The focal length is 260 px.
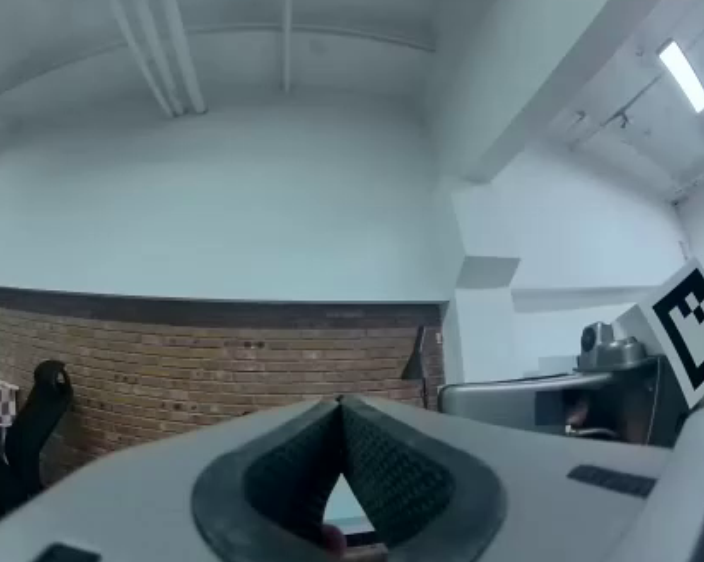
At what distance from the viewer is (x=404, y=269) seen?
1451 mm

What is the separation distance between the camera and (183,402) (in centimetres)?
116.1

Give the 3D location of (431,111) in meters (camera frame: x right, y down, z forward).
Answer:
(0.611, -1.263, 1.698)

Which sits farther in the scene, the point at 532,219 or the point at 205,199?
the point at 532,219

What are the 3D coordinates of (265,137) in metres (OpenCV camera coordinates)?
(-0.561, -0.949, 1.513)

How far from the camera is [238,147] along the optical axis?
145.8cm

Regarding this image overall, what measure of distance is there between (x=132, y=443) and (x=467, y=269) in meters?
2.097

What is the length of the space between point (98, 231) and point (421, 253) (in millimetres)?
1974

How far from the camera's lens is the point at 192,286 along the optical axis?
1.203 metres

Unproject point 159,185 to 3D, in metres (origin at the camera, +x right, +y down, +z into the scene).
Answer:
(-1.177, -0.587, 1.296)

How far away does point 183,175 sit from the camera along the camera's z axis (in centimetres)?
134.4

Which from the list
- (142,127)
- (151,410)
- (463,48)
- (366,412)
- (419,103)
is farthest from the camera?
(419,103)

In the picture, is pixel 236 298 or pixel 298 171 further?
pixel 298 171

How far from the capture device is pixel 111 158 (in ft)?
4.163

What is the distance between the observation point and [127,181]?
125.7 cm

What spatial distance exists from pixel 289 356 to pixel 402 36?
2209 millimetres

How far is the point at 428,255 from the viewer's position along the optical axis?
150.4 centimetres

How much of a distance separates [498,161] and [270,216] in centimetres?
133.3

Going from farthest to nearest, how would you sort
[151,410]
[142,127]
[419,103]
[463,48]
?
[419,103] → [142,127] → [463,48] → [151,410]

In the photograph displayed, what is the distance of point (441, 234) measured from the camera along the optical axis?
1506 mm

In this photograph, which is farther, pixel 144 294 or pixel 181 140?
pixel 181 140

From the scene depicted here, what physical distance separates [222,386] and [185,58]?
1.937 metres

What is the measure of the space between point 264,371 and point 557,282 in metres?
2.074
